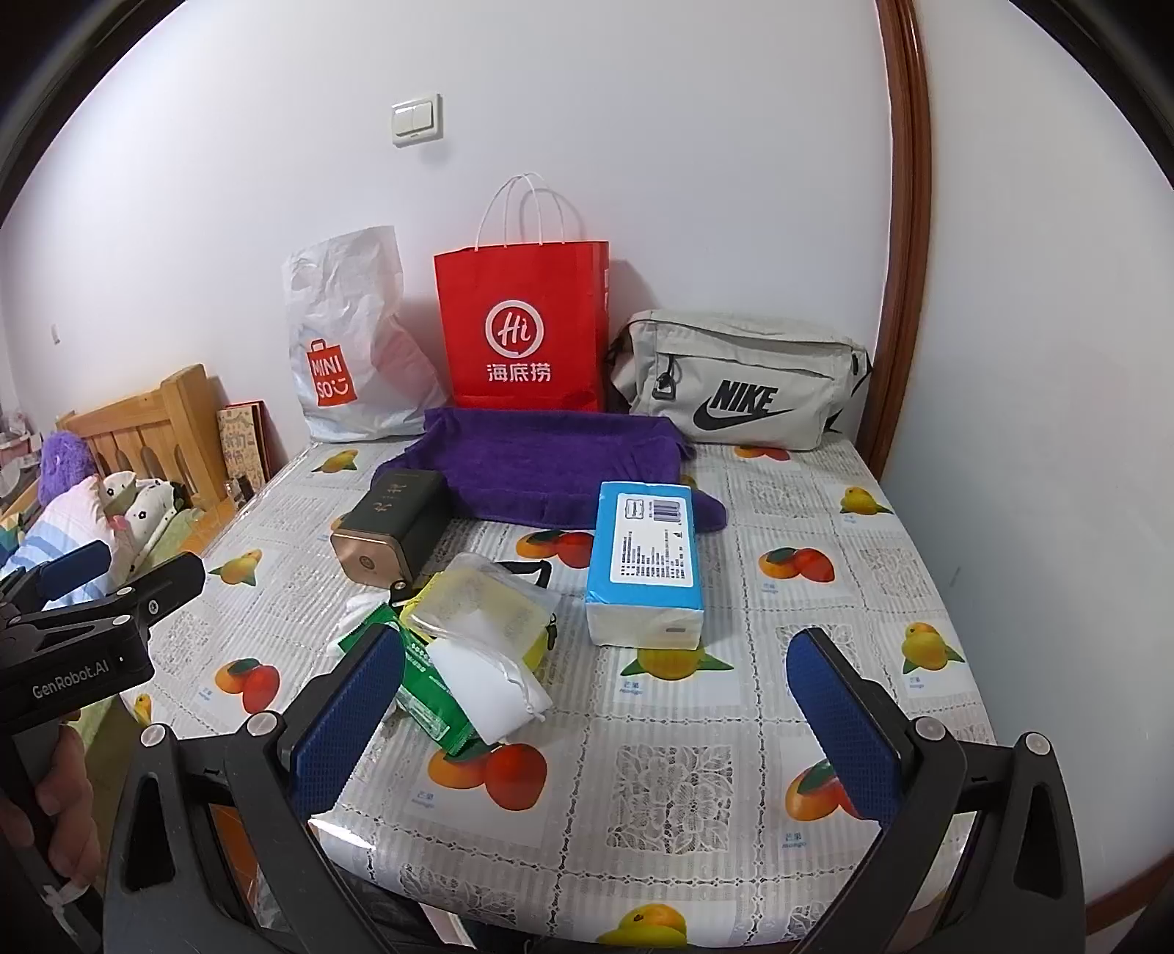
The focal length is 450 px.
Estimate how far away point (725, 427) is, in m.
0.609
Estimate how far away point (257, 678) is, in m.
0.299
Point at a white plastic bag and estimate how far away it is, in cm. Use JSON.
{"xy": [365, 382], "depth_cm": 56.6}
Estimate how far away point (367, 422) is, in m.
0.614
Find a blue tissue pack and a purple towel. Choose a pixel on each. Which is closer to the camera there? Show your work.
Blue tissue pack: at (642, 597), depth ≈ 32.5 cm
Purple towel: at (532, 468), depth ≈ 57.1 cm
Depths: 32.5 < 57.1
Closer: blue tissue pack
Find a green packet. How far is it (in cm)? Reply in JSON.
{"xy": [425, 697], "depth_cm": 28.6}
